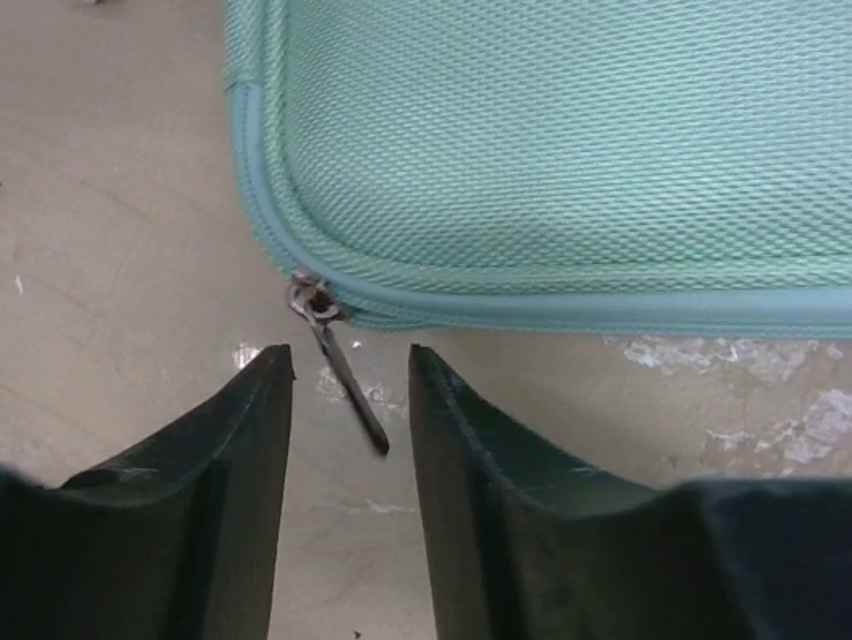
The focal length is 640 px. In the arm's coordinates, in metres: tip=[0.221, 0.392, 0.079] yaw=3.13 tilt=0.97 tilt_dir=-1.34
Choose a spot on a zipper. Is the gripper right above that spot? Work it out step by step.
Zipper: pixel (311, 300)
Spot straight below the gripper: (417, 349)
Error right in the image ≈ 0.006 m, ignoring height (the point only appears left of the landing spot because of the viewpoint)
Error up in the image ≈ 0.013 m
Image right, in the arm's axes = (cos(yaw), sin(yaw)) = (cos(3.13), sin(3.13)) = (-1.000, 0.012)
Image up, in the arm's axes = (-sin(yaw), cos(yaw)) = (-0.012, -1.000)
Move = error right * image right + error up * image up = 0.006 * (-1.000, 0.012) + 0.013 * (-0.012, -1.000) = (-0.006, -0.013) m
New position = tip + move = (0.221, 0.392) + (-0.006, -0.013) = (0.215, 0.379) m
Distance to move = sqrt((-0.006)^2 + (-0.013)^2) = 0.014 m
Lined up (within 0.02 m)? 0.014 < 0.02, so yes
